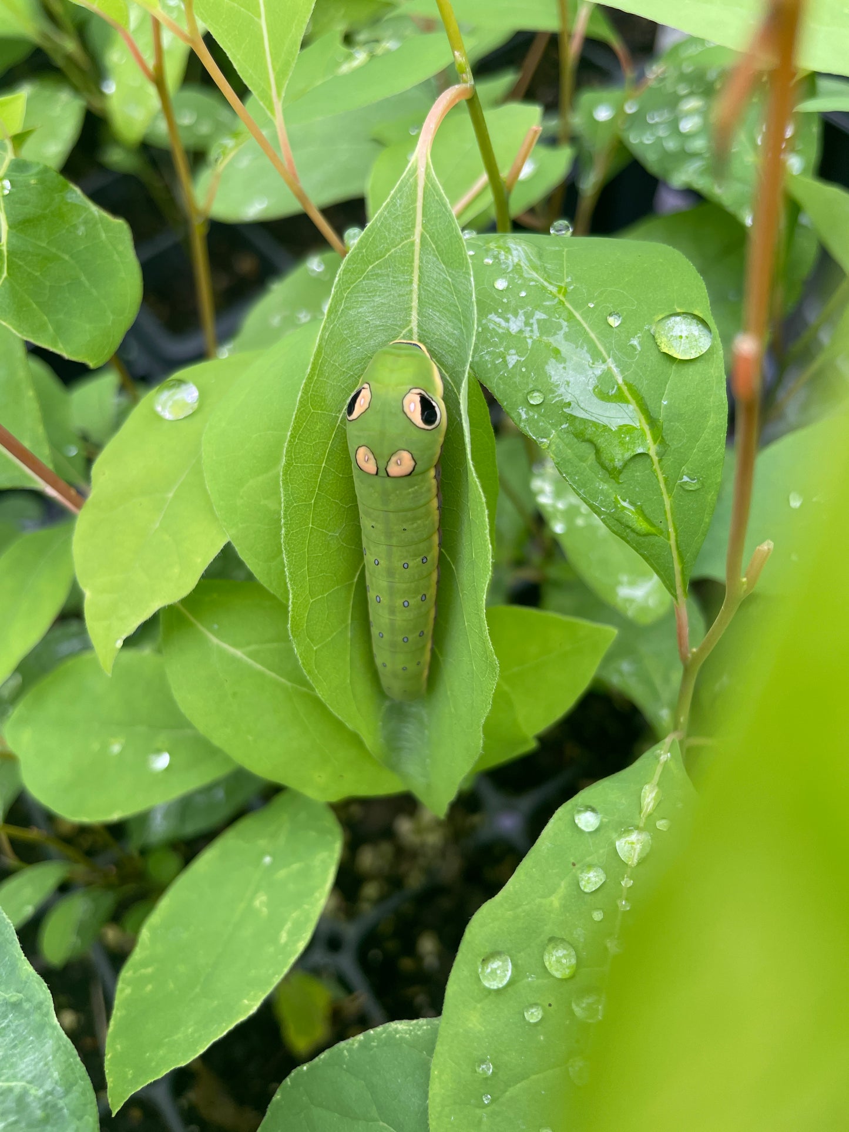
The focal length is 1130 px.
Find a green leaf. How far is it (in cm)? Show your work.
Pixel: (324, 498)
Edges: (415, 158), (437, 810)
Size in pixels = √((437 − 415)² + (810 − 158)²) = 652 px
True size ≈ 7.0 cm
Distance = focal length × true size ÷ size in pixels = 1130 × 7.0 ÷ 652 = 12.1 cm
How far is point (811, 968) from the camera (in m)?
0.07
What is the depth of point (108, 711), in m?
0.16
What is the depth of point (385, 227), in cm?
11.4
